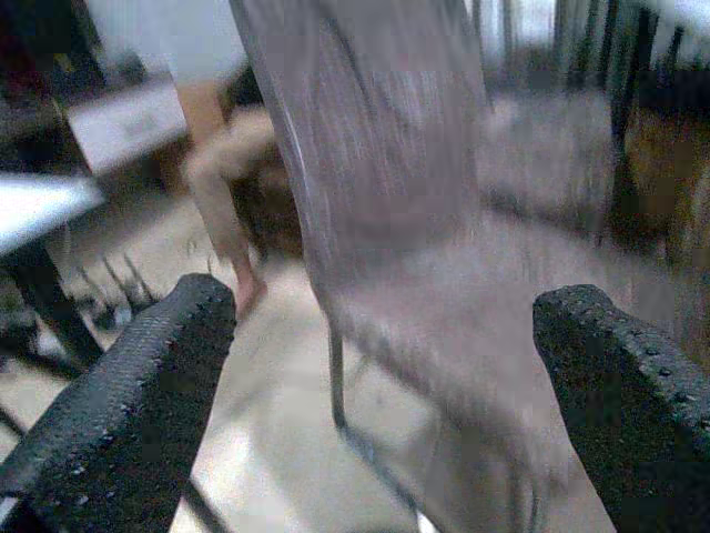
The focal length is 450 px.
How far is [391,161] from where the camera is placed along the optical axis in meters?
0.748

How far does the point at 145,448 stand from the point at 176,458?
11 mm

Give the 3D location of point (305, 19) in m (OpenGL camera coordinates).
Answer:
(-0.070, 0.340, -0.631)

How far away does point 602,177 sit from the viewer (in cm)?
91.6

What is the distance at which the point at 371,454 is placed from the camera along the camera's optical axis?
90.0 centimetres

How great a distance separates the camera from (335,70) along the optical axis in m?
0.670

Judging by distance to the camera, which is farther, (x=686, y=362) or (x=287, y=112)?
(x=287, y=112)

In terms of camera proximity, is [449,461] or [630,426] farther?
[449,461]

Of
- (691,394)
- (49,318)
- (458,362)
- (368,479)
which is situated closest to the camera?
(691,394)

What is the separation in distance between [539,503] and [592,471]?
0.497 metres

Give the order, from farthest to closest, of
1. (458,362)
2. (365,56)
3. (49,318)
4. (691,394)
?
(365,56), (458,362), (49,318), (691,394)

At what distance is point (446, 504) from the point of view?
0.820m

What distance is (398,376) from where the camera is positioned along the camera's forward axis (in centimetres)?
62.0

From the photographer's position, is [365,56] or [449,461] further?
[449,461]

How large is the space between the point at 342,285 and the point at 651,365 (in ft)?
2.151

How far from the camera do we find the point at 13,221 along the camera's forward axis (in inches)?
15.37

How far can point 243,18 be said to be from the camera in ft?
1.925

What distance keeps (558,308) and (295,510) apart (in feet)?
2.938

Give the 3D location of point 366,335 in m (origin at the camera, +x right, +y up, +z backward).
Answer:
(0.016, -0.110, -0.660)

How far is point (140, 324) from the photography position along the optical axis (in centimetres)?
7.8

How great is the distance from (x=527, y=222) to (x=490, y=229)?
0.153m

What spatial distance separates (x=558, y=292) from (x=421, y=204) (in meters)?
0.706

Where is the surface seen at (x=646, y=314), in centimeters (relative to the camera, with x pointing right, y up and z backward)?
(38.5, -7.1, -59.4)
